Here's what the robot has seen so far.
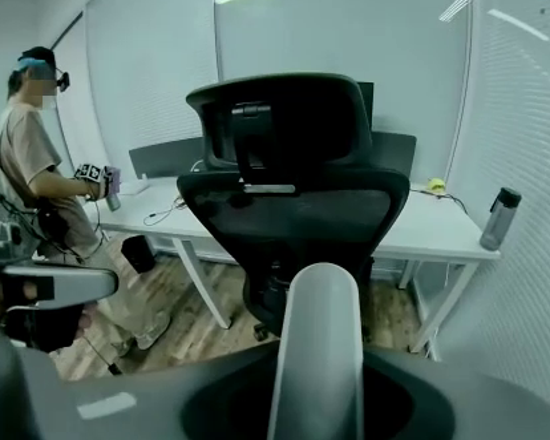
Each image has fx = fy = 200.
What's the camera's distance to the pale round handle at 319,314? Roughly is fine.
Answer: The depth is 0.09 m.
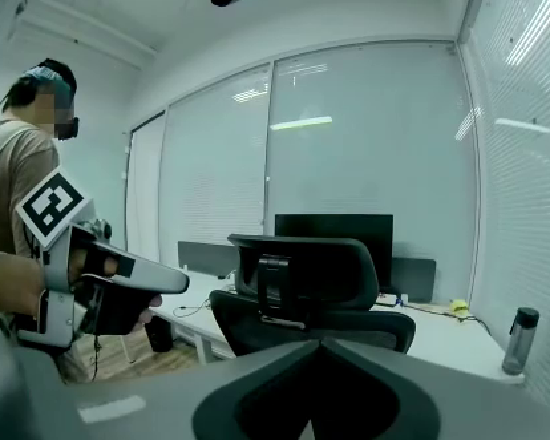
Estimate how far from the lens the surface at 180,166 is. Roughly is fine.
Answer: 1.84 m from the camera.
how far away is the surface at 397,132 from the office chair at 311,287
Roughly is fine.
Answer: My estimate is 1.03 m.
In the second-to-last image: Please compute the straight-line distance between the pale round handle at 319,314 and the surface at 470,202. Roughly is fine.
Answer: Roughly 0.99 m.
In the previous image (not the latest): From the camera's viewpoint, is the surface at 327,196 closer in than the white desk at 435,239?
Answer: yes
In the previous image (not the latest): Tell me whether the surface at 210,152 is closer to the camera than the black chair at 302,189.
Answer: no
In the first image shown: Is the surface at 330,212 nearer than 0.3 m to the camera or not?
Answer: no
